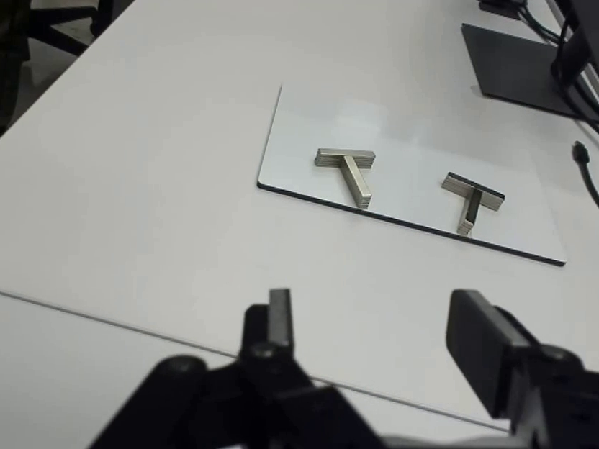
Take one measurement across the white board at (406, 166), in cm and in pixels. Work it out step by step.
Physical size ≈ 28.8 cm
Endpoints: (270, 131), (548, 203)
Size in pixels = √((548 - 270)² + (203 - 131)²) = 287 px
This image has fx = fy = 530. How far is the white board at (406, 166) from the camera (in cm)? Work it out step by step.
Distance from the camera = focal length × physical size / size in pixels = 530 × 28.8 / 287 = 53.2 cm
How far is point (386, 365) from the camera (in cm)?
36.4
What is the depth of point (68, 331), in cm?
33.6
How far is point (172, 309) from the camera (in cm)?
35.9
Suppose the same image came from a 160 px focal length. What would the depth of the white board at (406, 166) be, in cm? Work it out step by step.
Distance from the camera = focal length × physical size / size in pixels = 160 × 28.8 / 287 = 16.1 cm
